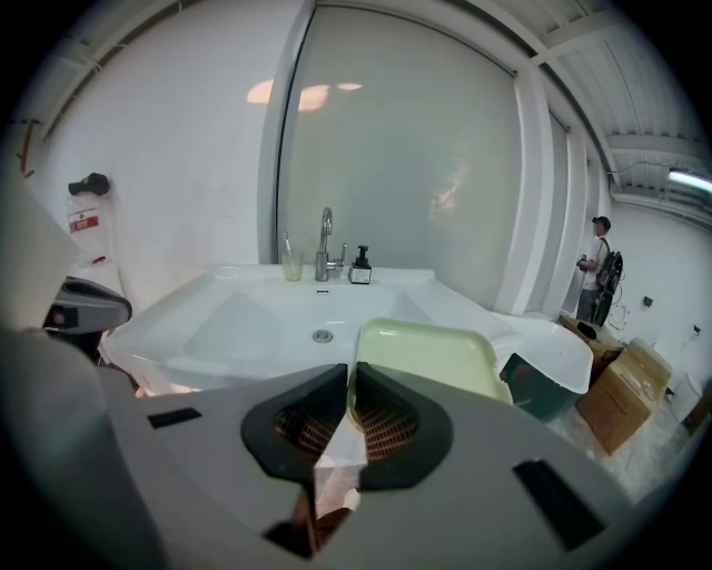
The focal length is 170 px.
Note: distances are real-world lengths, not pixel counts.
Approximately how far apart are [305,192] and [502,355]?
918mm

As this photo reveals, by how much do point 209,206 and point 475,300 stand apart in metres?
1.593

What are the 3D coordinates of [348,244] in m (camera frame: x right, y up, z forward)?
(-0.042, 0.186, 0.797)

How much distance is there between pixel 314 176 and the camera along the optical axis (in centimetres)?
67.1

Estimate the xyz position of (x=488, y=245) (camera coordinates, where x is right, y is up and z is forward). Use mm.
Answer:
(873, 248, 935)

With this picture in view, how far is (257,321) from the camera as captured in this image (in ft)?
1.661

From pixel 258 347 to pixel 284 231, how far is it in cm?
53.1

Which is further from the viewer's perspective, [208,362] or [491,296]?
[491,296]

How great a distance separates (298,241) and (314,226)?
10.0 centimetres

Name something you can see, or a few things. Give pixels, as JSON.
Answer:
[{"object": "dish", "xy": [428, 355]}]

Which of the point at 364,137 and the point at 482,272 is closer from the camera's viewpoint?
the point at 364,137

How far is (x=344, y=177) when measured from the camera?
693 millimetres

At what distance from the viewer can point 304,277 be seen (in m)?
0.622

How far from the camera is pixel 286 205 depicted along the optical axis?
694 mm

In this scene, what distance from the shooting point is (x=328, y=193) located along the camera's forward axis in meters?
0.706

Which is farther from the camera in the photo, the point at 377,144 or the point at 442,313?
the point at 377,144

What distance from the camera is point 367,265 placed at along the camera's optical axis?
24.05 inches

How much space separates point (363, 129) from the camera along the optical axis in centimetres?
62.8
